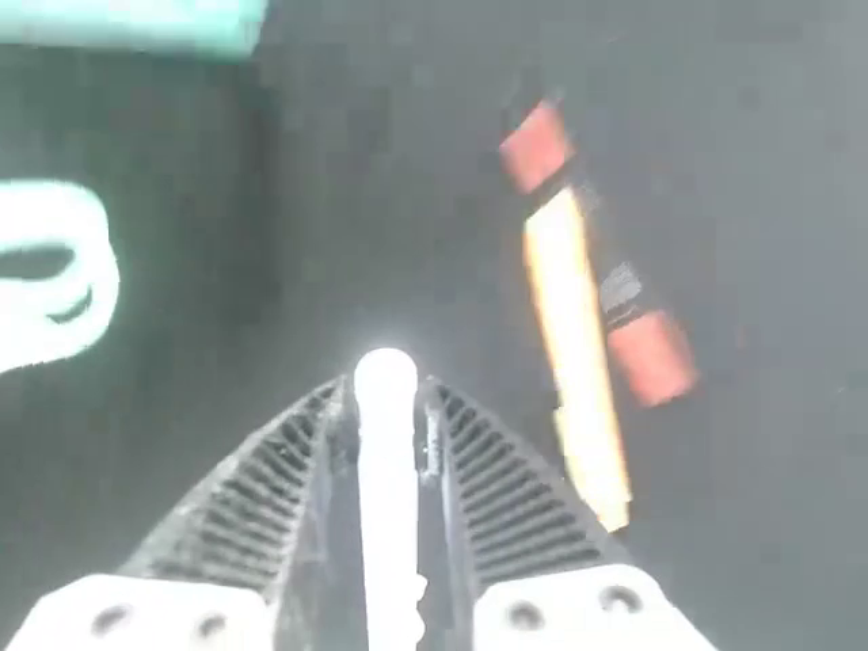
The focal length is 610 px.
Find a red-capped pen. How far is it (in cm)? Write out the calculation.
Location: (638, 353)
Edge pixels: (521, 121), (677, 396)
Size in the image = sqrt((677 - 521)^2 + (396 - 121)^2) = 316 px
Physical size: about 15.7 cm
Depth = focal length * physical size / size in the image = 610 * 15.7 / 316 = 30.3 cm
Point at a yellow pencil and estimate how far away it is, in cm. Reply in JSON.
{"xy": [577, 393], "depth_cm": 29.0}
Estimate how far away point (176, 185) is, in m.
0.25
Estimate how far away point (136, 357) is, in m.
0.24
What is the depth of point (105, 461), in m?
0.23
